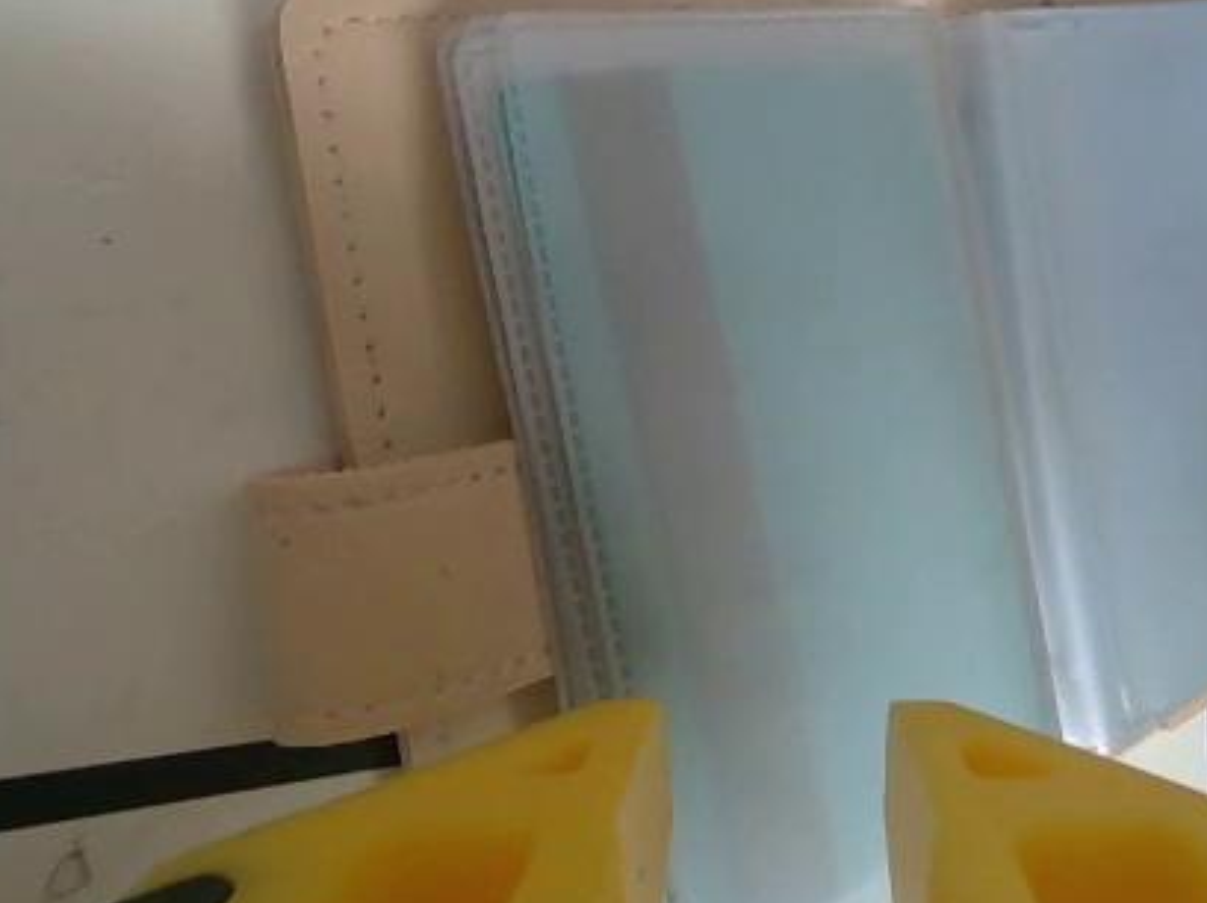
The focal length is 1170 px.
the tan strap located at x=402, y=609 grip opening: 2.3 centimeters.
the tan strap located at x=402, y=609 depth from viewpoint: 10.2 centimeters.
